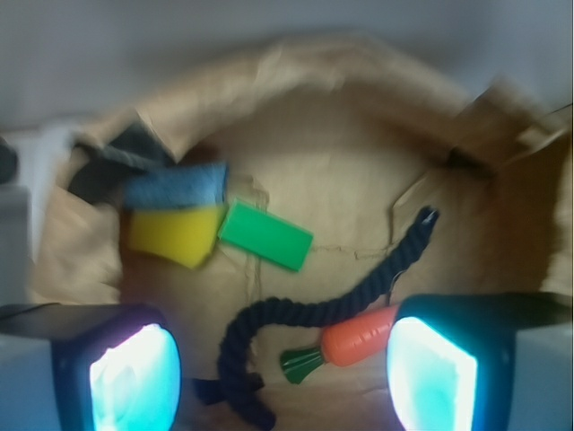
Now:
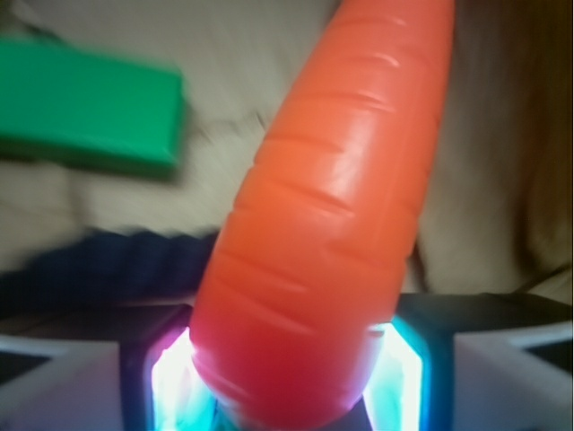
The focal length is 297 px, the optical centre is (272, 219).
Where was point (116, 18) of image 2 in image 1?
[274, 154]
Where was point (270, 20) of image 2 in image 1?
[356, 173]
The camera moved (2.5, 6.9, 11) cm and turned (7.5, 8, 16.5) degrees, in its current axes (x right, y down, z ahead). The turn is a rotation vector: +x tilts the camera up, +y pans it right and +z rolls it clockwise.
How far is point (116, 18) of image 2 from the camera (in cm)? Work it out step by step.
In image 1: (274, 154)
Lens distortion: too large to triangulate
Estimated depth ≈ 11.4 cm
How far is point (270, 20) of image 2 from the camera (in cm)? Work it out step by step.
In image 1: (356, 173)
Lens distortion: too large to triangulate
Estimated depth ≈ 12.5 cm
